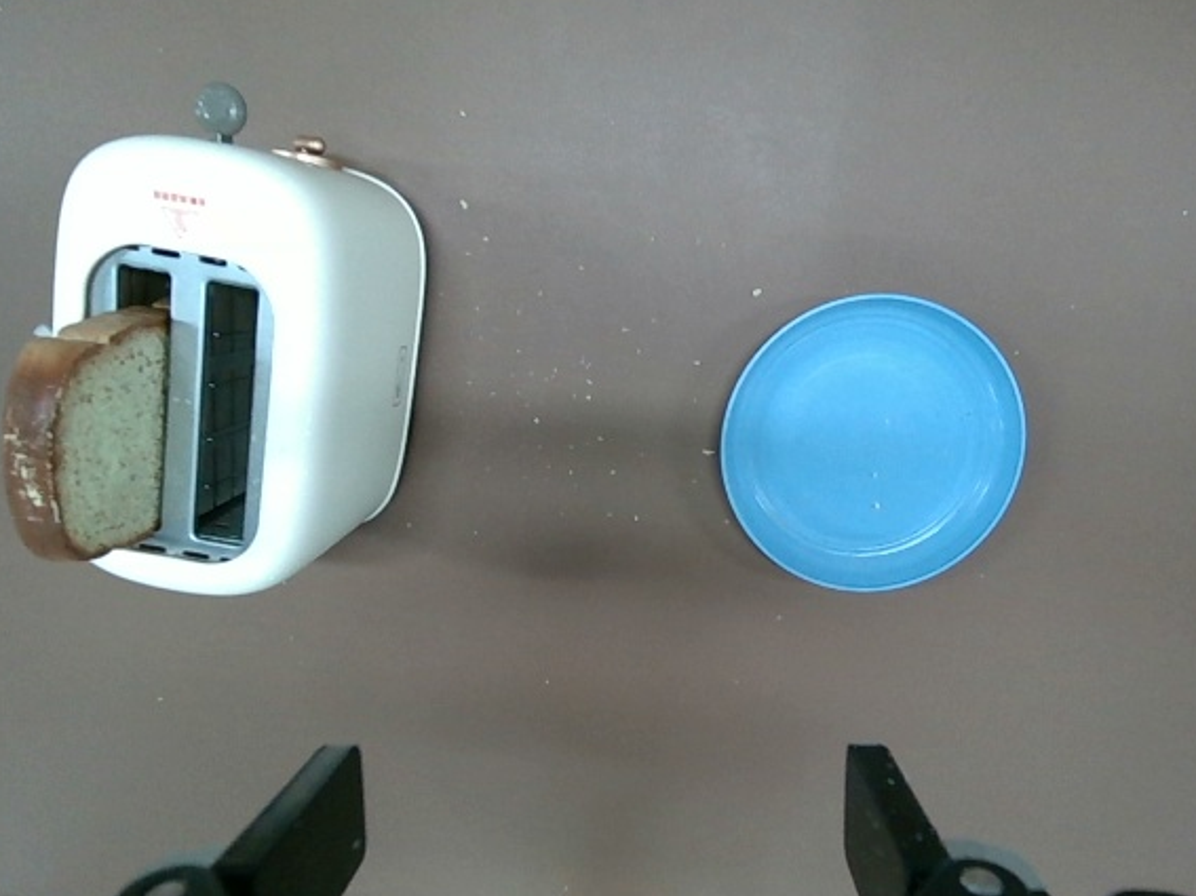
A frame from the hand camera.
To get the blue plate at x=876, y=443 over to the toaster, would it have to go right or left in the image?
left
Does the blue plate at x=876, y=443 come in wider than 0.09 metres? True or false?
true
